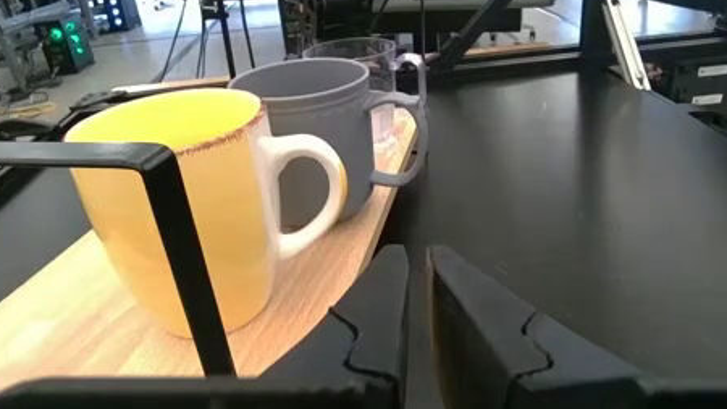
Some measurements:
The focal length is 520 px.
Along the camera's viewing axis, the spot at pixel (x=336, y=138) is 29 centimeters out.
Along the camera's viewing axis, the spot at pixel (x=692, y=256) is 34 centimeters out.
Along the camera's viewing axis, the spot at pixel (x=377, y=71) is 38 centimeters out.
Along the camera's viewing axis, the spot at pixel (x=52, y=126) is 65 centimeters out.
